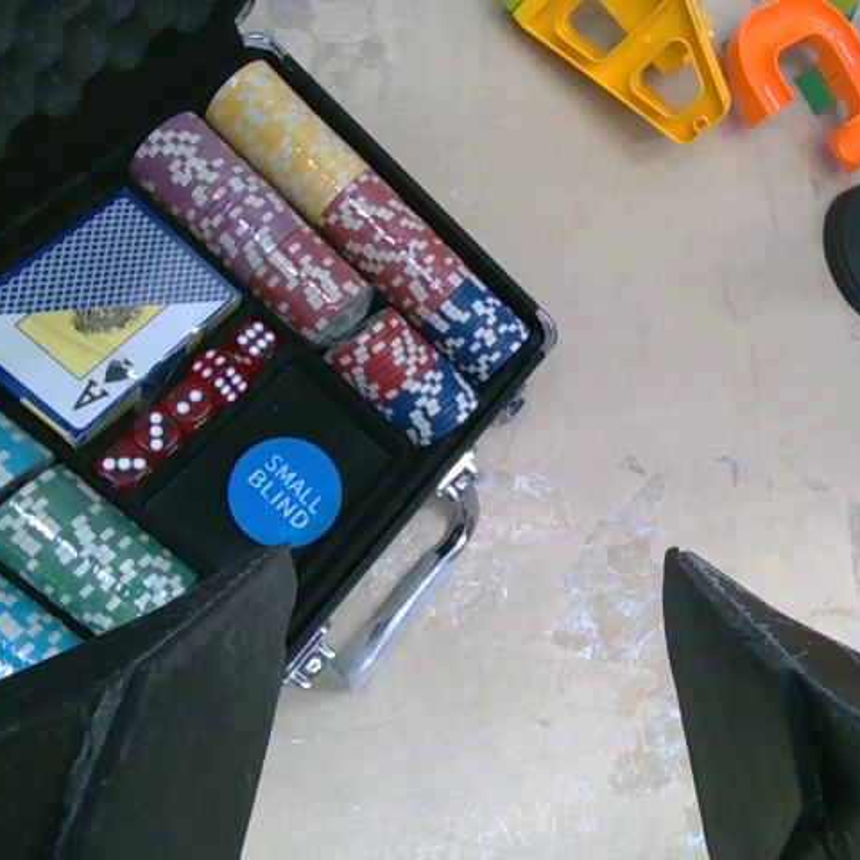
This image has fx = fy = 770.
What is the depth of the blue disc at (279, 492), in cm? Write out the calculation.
Physical span ≈ 4.9 cm
Edge pixels: (228, 492), (341, 492)
Span in the image = 341 - 228 = 113 px
Depth = focal length × physical span / span in the image = 770 × 4.9 / 113 = 33.4 cm
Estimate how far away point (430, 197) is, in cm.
37.9
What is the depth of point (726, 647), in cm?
10.6
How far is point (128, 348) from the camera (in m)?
0.308
